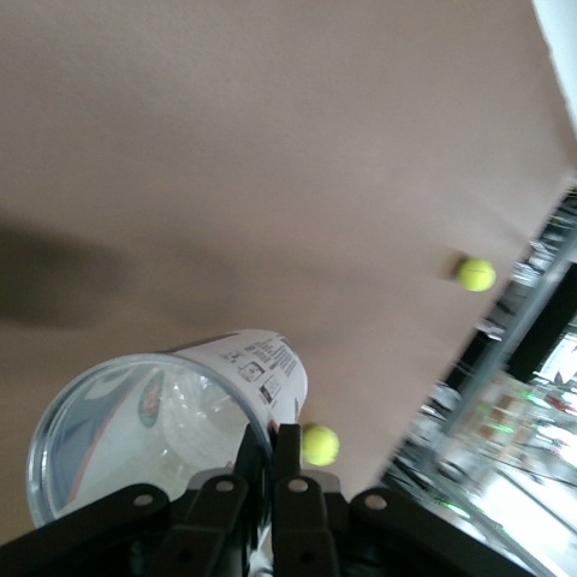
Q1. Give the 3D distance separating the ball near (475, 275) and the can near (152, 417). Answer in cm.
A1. 83.8 cm

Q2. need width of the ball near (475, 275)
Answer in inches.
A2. 2.9 in

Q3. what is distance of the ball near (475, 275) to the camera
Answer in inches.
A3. 36.6 in

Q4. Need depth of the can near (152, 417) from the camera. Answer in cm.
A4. 20.6 cm

